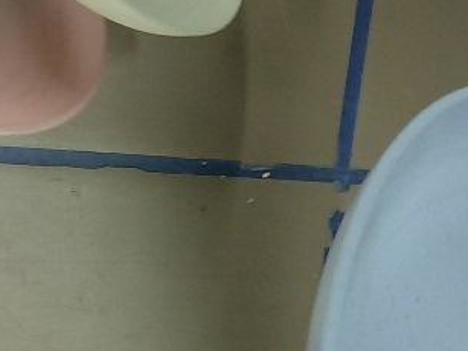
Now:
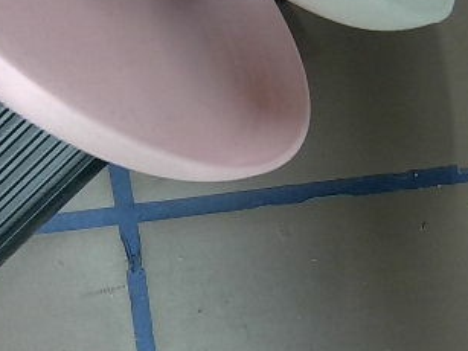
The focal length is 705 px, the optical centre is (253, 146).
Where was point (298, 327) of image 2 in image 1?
[72, 281]
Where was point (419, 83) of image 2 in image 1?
[221, 83]
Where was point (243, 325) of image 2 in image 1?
[21, 271]
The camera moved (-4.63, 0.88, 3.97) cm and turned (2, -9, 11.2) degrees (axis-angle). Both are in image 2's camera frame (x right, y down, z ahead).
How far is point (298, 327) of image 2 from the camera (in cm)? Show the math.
In image 1: (72, 281)
Lens distortion: small
Corrected for the turn = (72, 281) rotated by (-2, 9, -11.2) degrees = (216, 324)
Parallax in x = 216 − 298 = -82 px
Pixels from centre = 216 − 253 = -37 px
Depth = (focal length × move right − pixels from centre × move ahead) / parallax = (705 × (-4.63) − (-37) × 3.97) / (-82) = (-3264.15 − (-146.89)) / (-82) = -3117.26 / (-82) = 38.0 cm
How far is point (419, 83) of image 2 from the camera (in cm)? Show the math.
In image 1: (221, 83)
Lens distortion: small
Corrected for the turn = (221, 83) rotated by (-2, 9, -11.2) degrees = (322, 104)
Parallax in x = 322 − 419 = -97 px
Pixels from centre = 322 − 253 = 69 px
Depth = (focal length × move right − pixels from centre × move ahead) / parallax = (705 × (-4.63) − 69 × 3.97) / (-97) = (-3264.15 − 273.93) / (-97) = -3538.08 / (-97) = 36.5 cm
